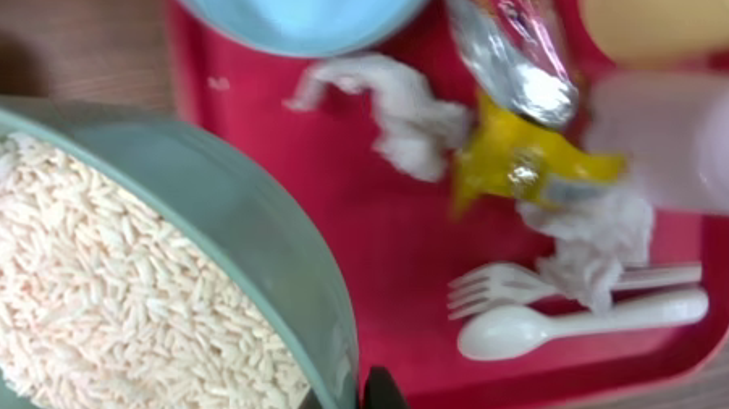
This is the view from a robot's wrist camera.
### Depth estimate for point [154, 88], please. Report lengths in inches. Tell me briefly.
Close to 10.1 inches.

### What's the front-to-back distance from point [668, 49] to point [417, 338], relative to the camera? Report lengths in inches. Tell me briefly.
Point [417, 338] is farther by 1.9 inches.

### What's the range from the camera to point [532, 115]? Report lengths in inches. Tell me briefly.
That's 9.2 inches.

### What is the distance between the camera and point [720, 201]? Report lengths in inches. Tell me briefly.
Looks like 8.4 inches.

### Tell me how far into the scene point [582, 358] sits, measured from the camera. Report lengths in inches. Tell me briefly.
I'd estimate 12.3 inches.

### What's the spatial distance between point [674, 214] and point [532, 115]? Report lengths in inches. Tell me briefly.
Roughly 5.2 inches.

